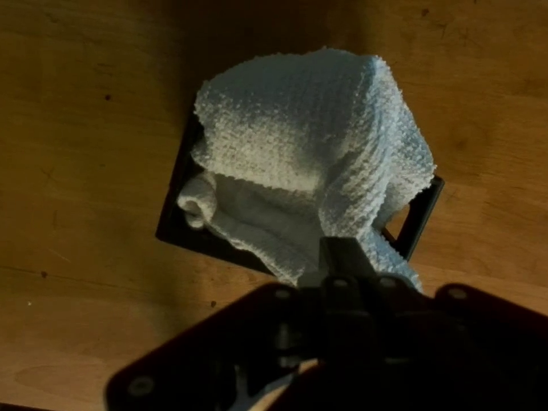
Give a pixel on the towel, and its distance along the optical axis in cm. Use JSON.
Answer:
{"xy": [290, 115], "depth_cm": 18.3}

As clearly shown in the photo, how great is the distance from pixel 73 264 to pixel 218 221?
0.215 meters

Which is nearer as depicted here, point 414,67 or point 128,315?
point 414,67

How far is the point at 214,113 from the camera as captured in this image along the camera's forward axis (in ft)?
0.634

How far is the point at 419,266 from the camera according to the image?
1.236 ft

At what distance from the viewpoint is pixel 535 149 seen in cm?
34.8

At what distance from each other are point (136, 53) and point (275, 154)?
19.0 centimetres

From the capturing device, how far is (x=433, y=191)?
223 mm

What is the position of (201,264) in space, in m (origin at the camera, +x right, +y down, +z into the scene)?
(-0.065, 0.052, 0.372)

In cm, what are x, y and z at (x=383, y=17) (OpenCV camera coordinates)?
(8.2, -14.1, 31.7)

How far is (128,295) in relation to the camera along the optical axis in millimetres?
380

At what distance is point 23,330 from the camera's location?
0.389 metres

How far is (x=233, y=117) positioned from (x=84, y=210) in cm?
22.3

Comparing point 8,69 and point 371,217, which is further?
point 8,69

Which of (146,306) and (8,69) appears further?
(146,306)

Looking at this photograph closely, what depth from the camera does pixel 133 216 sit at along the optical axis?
1.174 feet

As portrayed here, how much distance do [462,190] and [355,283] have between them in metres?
0.266

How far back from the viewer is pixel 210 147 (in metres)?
0.200
